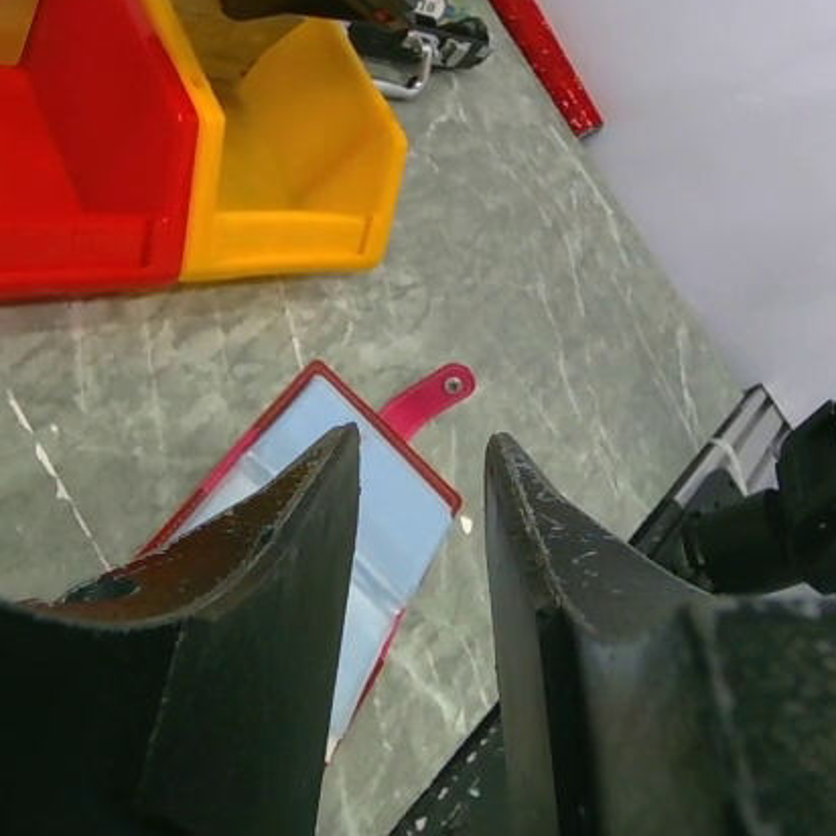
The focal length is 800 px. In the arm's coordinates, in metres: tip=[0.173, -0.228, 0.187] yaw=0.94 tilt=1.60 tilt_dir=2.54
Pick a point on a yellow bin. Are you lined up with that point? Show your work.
Yellow bin: at (299, 171)
Spot straight below the gripper: (60, 682)
Gap right in the image: about 0.027 m
Gap up in the image: about 0.268 m
Image right, in the arm's axes = (cos(yaw), sin(yaw)) = (cos(0.94), sin(0.94)) = (0.590, 0.808)
Image up, in the arm's axes = (-sin(yaw), cos(yaw)) = (-0.808, 0.590)
Move = gap right * image right + gap up * image up = 0.027 * (0.590, 0.808) + 0.268 * (-0.808, 0.590) = (-0.201, 0.180) m
Target = tip + move = (0.173, -0.228) + (-0.201, 0.180) = (-0.028, -0.048) m
Distance to move = sqrt((-0.201)^2 + 0.180^2) = 0.270 m
Lined up (within 0.02 m)? 0.270 >= 0.02, so no
